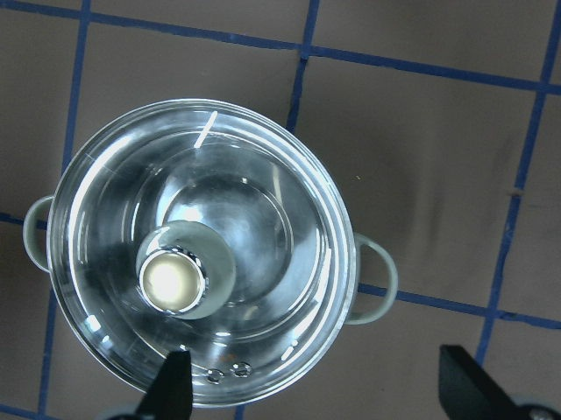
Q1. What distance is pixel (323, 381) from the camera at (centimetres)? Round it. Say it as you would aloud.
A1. Forty-five centimetres

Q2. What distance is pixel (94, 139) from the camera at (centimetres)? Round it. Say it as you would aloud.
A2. Thirty-one centimetres

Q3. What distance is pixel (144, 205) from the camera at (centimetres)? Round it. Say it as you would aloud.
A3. Thirty-nine centimetres

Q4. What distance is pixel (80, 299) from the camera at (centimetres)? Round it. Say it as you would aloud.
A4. Thirty-three centimetres

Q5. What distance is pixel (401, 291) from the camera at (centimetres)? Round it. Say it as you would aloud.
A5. Forty-three centimetres

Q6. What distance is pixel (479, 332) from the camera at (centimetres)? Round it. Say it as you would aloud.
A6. Forty-three centimetres

